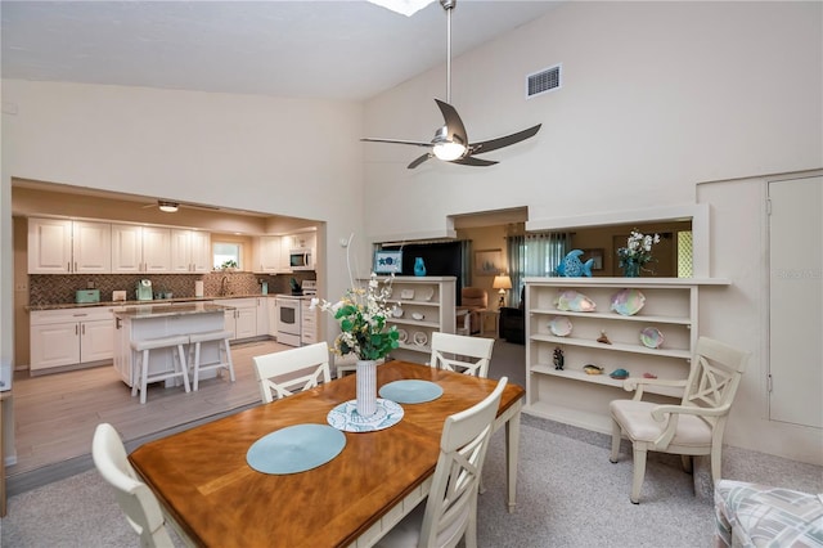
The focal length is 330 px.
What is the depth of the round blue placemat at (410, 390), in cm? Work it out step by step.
Endpoints: (378, 391), (443, 391)
True size ~ 37.3 cm
Size in pixels = 443 - 378 = 65 px
Depth = focal length * true size / size in pixels = 330 * 37.3 / 65 = 189.4 cm
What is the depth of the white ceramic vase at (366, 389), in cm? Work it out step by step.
Endpoints: (366, 360), (366, 418)
True size ~ 28.2 cm
Size in pixels = 418 - 360 = 58 px
Depth = focal length * true size / size in pixels = 330 * 28.2 / 58 = 160.4 cm
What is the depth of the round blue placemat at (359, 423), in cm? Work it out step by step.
Endpoints: (326, 418), (404, 413)
True size ~ 37.4 cm
Size in pixels = sqrt((404 - 326)**2 + (418 - 413)**2) = 78 px
Depth = focal length * true size / size in pixels = 330 * 37.4 / 78 = 158.2 cm
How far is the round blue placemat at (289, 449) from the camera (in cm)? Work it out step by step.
Endpoints: (246, 460), (346, 438)
True size ~ 40.0 cm
Size in pixels = sqrt((346 - 246)**2 + (460 - 438)**2) = 102 px
Depth = focal length * true size / size in pixels = 330 * 40.0 / 102 = 129.4 cm
